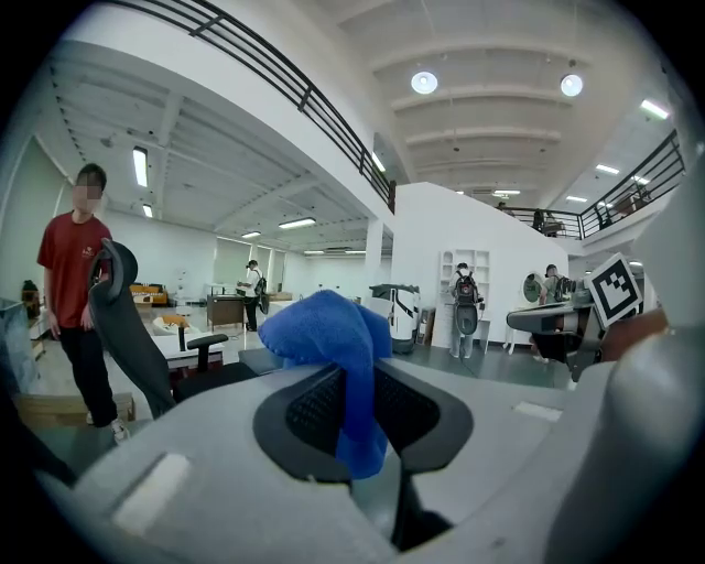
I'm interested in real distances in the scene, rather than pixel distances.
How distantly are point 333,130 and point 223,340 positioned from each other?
115.62 inches

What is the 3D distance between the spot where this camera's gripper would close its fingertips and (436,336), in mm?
3300

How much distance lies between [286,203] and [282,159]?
1452mm

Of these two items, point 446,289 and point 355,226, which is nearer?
point 446,289

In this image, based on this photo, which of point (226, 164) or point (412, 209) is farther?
point (412, 209)

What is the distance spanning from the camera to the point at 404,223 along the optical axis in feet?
12.69

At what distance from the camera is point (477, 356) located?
2294 mm

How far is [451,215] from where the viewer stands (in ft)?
10.97

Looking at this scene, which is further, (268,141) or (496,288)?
(496,288)

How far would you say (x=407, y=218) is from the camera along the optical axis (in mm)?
3851

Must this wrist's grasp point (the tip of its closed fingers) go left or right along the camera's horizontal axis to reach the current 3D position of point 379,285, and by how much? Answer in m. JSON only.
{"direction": "right", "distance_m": 0.406}

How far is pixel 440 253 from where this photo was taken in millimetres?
3359

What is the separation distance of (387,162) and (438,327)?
19.177 feet

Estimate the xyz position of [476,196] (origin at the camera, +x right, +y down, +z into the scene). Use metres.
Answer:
(5.845, -3.956, 6.431)

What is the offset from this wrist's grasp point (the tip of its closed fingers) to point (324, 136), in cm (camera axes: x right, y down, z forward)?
(-37.2, -183.8, 157.3)

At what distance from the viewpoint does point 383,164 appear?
219.05 inches

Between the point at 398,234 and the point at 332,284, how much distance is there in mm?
3465

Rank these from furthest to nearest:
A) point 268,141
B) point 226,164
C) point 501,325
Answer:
point 501,325, point 226,164, point 268,141

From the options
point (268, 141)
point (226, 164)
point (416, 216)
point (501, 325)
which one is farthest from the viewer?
point (416, 216)

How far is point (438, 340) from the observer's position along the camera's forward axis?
2.82m

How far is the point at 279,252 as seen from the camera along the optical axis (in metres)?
6.21

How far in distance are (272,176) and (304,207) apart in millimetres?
1223

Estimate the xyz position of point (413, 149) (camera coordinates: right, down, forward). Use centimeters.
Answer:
(224.2, -488.6, 512.6)

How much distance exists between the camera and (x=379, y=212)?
3.21 m

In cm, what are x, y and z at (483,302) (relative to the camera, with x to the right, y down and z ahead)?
(248.8, 44.3, 273.5)

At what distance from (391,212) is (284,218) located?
2.84m

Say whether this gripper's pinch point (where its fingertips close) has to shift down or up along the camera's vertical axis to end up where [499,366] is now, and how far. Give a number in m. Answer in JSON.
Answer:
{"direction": "down", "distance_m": 1.261}
